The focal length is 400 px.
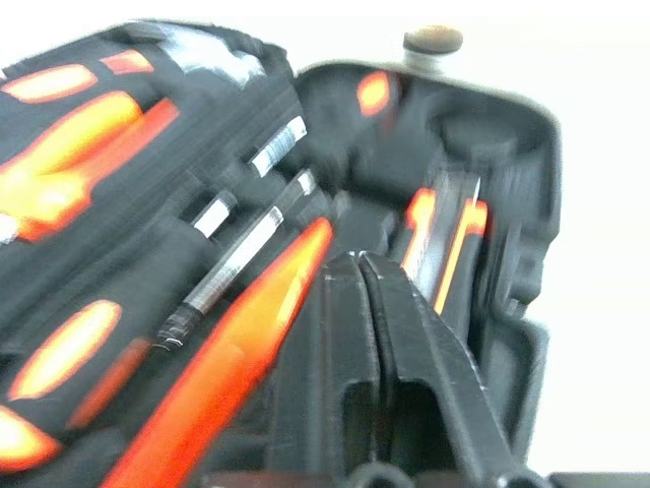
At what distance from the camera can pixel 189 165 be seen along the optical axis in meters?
0.180

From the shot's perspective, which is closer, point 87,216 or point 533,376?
point 533,376

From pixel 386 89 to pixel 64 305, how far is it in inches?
7.22

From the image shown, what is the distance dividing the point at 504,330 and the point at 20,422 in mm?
146

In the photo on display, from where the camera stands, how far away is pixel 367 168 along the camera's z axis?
17.9 cm

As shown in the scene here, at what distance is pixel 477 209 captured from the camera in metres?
0.159

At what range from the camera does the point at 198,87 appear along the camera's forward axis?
0.200 meters

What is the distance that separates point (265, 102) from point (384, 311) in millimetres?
166

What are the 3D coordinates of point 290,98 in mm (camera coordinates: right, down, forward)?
(-19, -80, 214)

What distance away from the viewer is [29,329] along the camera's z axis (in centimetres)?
12.6

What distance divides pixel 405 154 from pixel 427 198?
0.033 meters

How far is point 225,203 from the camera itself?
18.4cm

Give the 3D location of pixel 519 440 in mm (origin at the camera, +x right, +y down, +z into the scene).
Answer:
(47, 47, 97)

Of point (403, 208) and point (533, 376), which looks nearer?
point (533, 376)

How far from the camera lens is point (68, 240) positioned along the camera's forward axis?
0.448 ft

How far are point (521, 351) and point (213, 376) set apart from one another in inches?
3.70

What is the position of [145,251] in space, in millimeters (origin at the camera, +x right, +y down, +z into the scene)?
(-71, 2, 157)

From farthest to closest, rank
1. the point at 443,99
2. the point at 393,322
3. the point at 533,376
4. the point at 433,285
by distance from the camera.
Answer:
the point at 443,99
the point at 433,285
the point at 533,376
the point at 393,322

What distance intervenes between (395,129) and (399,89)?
0.038 metres

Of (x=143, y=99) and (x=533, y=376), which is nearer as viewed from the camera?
(x=533, y=376)

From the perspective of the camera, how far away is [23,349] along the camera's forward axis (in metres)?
0.124

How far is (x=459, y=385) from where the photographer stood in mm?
60

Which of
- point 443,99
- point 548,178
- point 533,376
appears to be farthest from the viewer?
point 443,99
